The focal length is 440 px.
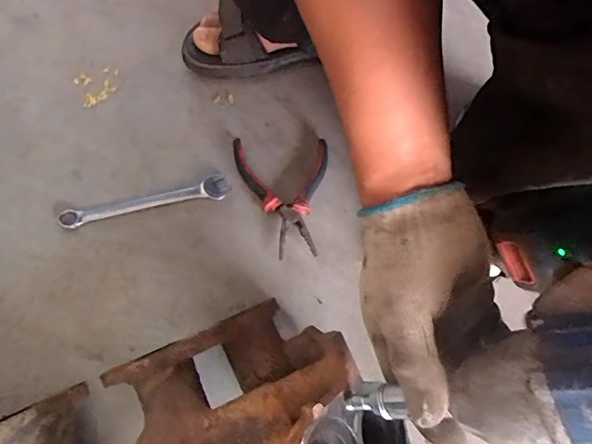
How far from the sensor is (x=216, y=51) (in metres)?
0.533

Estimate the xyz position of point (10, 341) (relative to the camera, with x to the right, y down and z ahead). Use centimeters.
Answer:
(-27.9, 11.7, 41.3)

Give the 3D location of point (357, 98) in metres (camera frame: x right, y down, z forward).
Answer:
(0.036, -0.073, 0.269)

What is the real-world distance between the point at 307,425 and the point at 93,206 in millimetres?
335

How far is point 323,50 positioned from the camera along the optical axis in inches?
11.10

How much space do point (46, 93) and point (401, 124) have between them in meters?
0.456

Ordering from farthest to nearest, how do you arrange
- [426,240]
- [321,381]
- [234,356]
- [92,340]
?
[92,340] → [234,356] → [321,381] → [426,240]

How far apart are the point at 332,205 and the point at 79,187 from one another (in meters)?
0.284

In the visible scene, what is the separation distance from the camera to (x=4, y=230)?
45.9 cm

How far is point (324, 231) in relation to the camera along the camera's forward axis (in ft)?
1.596

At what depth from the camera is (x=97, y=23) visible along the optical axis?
22.72 inches

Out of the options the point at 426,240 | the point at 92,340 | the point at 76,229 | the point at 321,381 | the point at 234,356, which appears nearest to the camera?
the point at 426,240

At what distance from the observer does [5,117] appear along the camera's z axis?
1.668 ft

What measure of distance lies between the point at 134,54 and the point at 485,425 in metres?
0.551

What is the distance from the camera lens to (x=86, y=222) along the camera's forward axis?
0.462 metres

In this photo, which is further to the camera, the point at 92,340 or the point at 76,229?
the point at 76,229

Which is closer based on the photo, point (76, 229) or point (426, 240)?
point (426, 240)

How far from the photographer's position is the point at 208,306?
43.9 centimetres

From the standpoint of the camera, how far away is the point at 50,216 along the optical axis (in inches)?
18.37

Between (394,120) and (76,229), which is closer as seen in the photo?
(394,120)

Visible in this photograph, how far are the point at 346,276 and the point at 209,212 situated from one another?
0.161m

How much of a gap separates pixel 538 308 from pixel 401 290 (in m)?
0.075

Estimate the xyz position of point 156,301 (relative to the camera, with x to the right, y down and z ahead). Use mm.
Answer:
(-141, 80, 439)
